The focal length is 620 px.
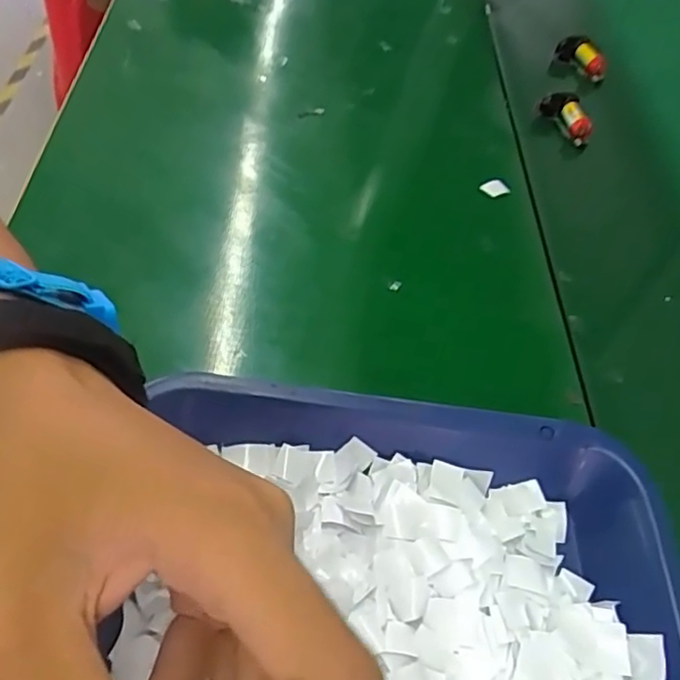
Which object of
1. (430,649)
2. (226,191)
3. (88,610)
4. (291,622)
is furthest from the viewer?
(226,191)

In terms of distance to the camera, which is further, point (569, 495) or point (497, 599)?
point (569, 495)

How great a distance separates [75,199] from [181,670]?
35.5 cm

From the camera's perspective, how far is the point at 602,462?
0.30m

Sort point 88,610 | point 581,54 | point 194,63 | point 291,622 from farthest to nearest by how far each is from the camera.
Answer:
point 581,54, point 194,63, point 88,610, point 291,622

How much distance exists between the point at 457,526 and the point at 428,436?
0.04m

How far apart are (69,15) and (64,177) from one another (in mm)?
1049

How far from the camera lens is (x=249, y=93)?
45.6cm

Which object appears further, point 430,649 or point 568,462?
point 568,462

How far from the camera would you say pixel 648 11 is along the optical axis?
88.9 centimetres

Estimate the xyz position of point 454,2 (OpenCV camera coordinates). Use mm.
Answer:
(117, -343, 635)

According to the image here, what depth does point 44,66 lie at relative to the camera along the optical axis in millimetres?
1724

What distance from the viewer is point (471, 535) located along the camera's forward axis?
278mm

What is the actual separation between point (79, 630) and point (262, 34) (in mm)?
530

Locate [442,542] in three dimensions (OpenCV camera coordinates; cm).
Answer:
(4.5, 8.9, 27.3)

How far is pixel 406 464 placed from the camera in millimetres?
293

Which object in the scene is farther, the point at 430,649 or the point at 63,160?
the point at 63,160

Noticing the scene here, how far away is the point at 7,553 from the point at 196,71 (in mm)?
421

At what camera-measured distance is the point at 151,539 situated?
0.431ft

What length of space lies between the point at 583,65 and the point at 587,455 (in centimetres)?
44.8

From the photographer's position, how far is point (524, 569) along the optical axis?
0.919 feet

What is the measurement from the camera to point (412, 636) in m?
0.25

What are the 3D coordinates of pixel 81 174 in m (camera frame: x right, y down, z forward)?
(-0.180, -0.116, 0.437)
